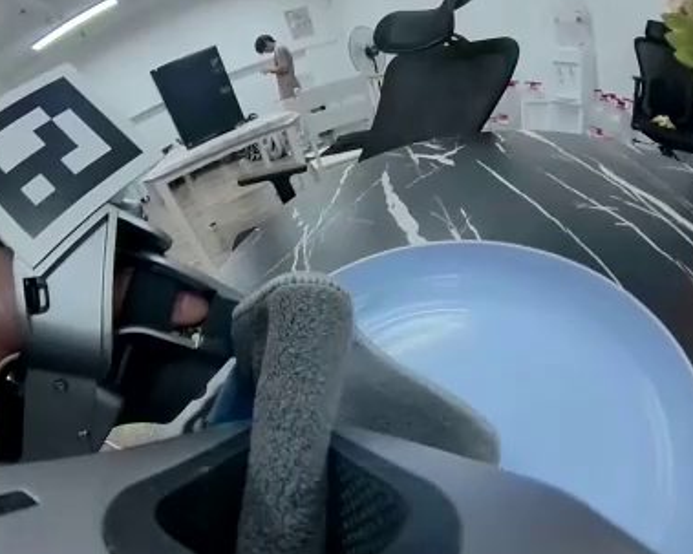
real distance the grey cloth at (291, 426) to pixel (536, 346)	160 millimeters
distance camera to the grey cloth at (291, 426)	62 millimeters
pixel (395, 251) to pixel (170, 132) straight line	5219 millimeters
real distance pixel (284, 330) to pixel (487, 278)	171 millimeters
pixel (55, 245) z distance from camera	54 millimeters
